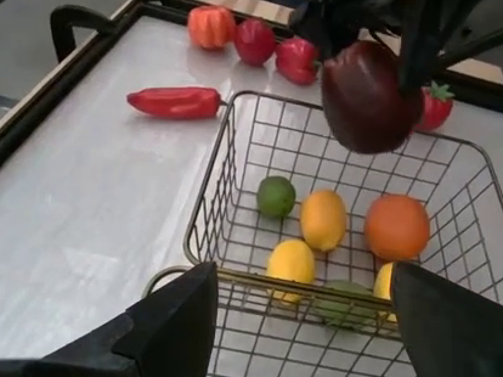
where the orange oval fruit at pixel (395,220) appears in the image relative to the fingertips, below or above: above
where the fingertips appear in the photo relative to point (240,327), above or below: above
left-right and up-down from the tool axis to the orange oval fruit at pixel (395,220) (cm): right by 12 / down by 10
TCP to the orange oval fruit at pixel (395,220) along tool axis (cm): 30
